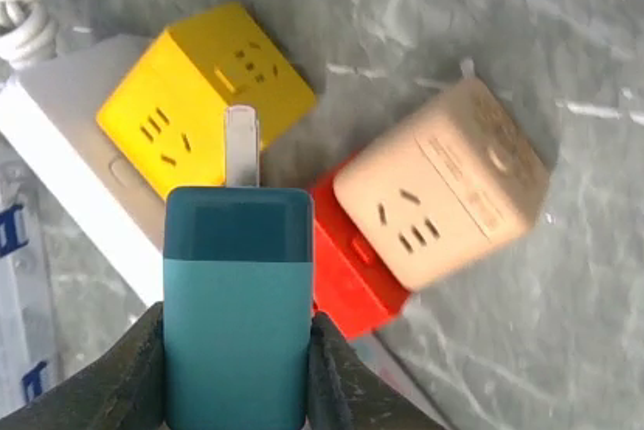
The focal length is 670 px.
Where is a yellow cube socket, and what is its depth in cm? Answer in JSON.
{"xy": [204, 98], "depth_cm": 26.0}
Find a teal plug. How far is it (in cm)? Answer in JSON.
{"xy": [236, 284], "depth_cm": 11.9}
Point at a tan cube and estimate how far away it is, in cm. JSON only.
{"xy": [441, 183], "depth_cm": 23.7}
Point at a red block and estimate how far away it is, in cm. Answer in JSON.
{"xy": [359, 277], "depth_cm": 26.3}
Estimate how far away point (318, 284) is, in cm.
27.8
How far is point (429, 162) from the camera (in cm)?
23.7
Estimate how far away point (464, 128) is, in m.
0.231
